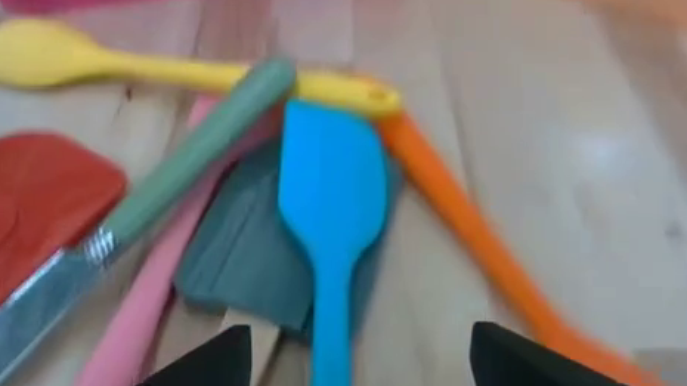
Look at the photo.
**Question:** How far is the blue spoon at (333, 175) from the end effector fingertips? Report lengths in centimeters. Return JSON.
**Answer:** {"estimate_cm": 8}

